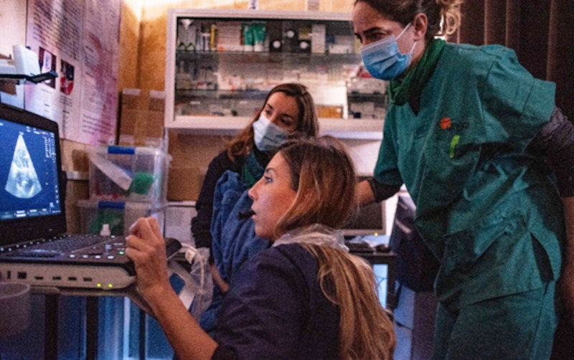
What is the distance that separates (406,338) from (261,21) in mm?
1920

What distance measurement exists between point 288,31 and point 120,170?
1311 mm

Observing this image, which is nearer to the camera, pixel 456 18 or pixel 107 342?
pixel 456 18

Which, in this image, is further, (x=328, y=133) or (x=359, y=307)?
(x=328, y=133)

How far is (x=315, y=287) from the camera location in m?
0.64

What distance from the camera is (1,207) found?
2.94 feet

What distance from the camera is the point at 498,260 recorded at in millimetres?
934

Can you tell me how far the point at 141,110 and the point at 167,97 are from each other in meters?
0.18

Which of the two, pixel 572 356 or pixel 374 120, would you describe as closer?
pixel 572 356

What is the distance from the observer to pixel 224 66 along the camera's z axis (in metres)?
2.49

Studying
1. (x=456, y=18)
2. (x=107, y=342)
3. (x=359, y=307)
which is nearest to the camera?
(x=359, y=307)

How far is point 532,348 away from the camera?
0.90 metres

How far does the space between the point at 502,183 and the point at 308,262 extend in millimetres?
588

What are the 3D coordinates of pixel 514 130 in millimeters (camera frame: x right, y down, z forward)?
(531, -117, 935)

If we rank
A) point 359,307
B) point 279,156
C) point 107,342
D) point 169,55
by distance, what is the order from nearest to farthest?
point 359,307 < point 279,156 < point 107,342 < point 169,55

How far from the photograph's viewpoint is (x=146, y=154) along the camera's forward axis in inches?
71.4

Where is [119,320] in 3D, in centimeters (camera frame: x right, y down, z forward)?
(-76, 64, 181)

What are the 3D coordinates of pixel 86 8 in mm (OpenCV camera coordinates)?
(-882, -753, 1760)

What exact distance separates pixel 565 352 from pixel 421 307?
76 cm

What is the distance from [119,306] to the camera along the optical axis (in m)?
1.80

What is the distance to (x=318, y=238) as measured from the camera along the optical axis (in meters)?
0.75

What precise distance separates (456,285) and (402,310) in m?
1.16

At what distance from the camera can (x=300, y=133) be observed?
1350 mm
